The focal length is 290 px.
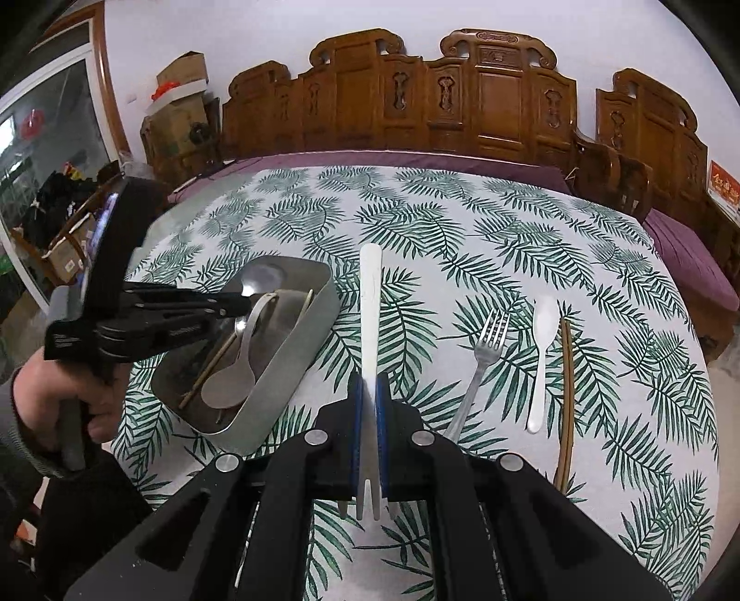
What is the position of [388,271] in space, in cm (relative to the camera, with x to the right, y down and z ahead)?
(2.6, -5.3, 36.5)

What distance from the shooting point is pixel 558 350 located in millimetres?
250

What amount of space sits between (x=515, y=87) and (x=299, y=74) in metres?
1.136

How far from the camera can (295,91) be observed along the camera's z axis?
48.01 inches

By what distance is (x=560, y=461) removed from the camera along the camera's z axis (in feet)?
0.567

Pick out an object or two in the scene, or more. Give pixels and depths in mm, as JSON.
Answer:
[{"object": "white fork", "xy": [370, 296], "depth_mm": 150}]

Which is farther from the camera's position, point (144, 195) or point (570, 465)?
point (570, 465)

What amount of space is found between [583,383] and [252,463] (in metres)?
0.290

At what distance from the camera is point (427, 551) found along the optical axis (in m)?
0.147

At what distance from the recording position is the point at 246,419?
0.197 metres

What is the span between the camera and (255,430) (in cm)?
21.0

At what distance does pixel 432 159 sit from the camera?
104.2 centimetres

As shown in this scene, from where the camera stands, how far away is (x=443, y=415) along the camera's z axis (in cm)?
22.5

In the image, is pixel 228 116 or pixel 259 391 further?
pixel 228 116

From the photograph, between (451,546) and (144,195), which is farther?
(144,195)

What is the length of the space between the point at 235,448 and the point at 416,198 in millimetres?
507

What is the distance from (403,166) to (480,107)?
1.588 feet

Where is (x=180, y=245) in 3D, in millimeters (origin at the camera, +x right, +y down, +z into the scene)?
(-423, -150, 529)
